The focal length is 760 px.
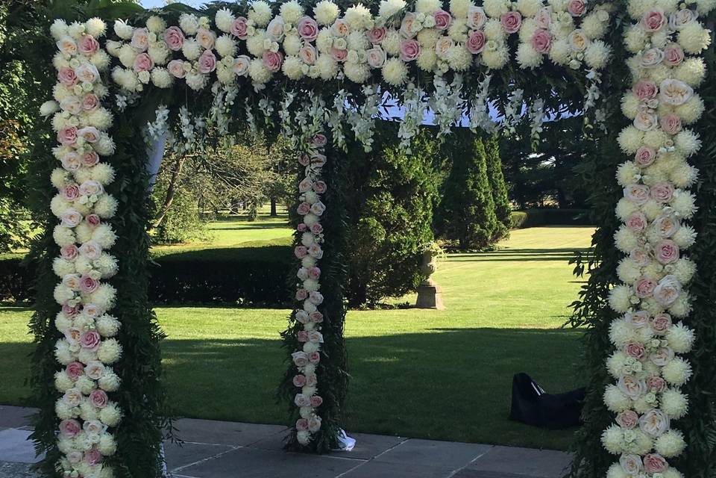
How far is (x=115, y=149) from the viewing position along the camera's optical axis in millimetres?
4270

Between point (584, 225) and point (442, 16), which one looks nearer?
point (442, 16)

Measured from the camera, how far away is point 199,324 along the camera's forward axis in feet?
40.7

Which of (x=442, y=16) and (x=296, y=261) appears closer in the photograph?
(x=442, y=16)

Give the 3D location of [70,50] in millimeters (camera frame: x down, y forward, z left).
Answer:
(-1035, 4152, 1580)

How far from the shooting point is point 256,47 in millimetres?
3924

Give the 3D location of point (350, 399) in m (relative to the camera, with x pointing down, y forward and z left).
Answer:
(1.58, 7.47, 0.08)

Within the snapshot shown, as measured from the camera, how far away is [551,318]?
12.9 metres

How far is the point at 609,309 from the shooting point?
3.50 m

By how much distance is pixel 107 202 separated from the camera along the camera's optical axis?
4.21 m

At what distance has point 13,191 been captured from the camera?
45.5 feet

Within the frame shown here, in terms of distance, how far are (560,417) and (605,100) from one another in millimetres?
3699

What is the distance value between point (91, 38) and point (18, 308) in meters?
12.1

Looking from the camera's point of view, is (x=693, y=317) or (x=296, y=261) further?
(x=296, y=261)

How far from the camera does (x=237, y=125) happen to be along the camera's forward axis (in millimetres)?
4246

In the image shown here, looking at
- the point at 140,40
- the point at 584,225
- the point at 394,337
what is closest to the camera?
the point at 140,40

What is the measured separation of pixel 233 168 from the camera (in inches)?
861

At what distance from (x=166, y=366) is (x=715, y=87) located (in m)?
7.39

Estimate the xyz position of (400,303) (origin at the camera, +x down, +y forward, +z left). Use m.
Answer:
(1.28, 14.95, -0.83)

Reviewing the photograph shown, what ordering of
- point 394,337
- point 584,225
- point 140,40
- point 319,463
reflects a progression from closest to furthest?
point 140,40 < point 319,463 < point 394,337 < point 584,225

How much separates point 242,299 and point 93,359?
1085 centimetres

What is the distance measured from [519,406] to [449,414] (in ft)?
2.21

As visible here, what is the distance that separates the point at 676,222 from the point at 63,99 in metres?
3.23
